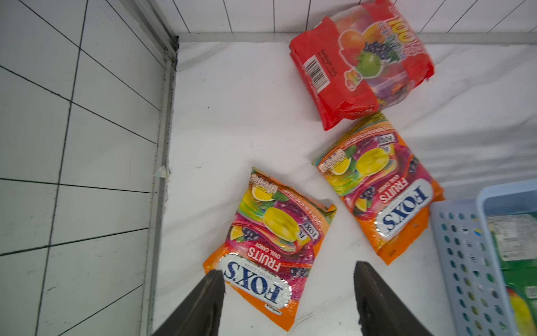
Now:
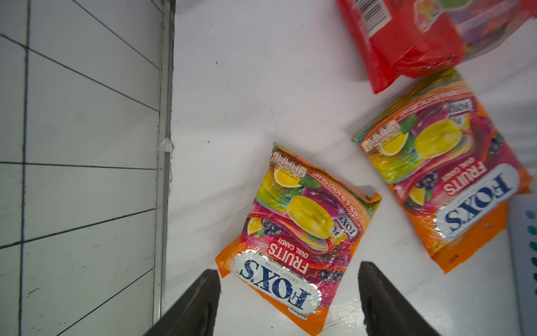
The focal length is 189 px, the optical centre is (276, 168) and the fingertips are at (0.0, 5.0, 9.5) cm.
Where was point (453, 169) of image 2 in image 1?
[385, 183]
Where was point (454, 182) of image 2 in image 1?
[387, 193]
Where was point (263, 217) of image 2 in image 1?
[243, 226]
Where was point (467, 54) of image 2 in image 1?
[381, 105]
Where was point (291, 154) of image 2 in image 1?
[265, 175]
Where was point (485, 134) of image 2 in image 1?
[406, 158]
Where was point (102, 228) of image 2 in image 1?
[105, 240]
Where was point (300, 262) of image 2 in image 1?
[274, 262]
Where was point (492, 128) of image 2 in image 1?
[410, 153]
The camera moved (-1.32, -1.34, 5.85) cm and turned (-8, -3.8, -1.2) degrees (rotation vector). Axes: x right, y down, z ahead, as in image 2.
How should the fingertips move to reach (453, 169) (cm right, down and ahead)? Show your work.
In image 1: (385, 183)
Lens distortion: small
Corrected for the turn = (385, 183) rotated by (8, 3.8, 1.2) degrees = (402, 159)
Shift in x = 402 - 453 = -51 px
Pixels from centre = 402 - 276 = 126 px
Depth = (focal length * move right - pixels from centre * move ahead) / shift = (189 * (-1.32) - 126 * 5.85) / (-51) = (-249.48 - 737.1) / (-51) = -986.58 / (-51) = 19.3 cm
Right of the camera = (x - centre x) * depth / focal length = (453 - 276) * 19.3 / 189 = 18.1 cm
Down from the camera = (y - centre y) * depth / focal length = (169 - 168) * 19.3 / 189 = 0.1 cm
Offset = (right, down, depth) - fingertips = (18.1, 0.1, 19.3) - (0.0, 5.0, 9.5) = (18.1, -4.9, 9.8) cm
Would the fingertips close on that exact spot? no
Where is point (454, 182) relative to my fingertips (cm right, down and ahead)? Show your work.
In image 1: (387, 193)
Lens distortion: small
Corrected for the turn = (387, 193) rotated by (8, 3.8, 1.2) degrees = (403, 169)
Shift in x = 403 - 454 = -51 px
Pixels from centre = 403 - 276 = 127 px
Depth = (focal length * move right - pixels from centre * move ahead) / shift = (189 * (-1.32) - 127 * 5.85) / (-51) = (-249.48 - 742.95) / (-51) = -992.43 / (-51) = 19.5 cm
Right of the camera ≈ 18.5 cm
Down from the camera ≈ 1.3 cm
Offset = (right, down, depth) - fingertips = (18.5, 1.3, 19.5) - (0.0, 5.0, 9.5) = (18.5, -3.7, 10.0) cm
Would the fingertips close on that exact spot? no
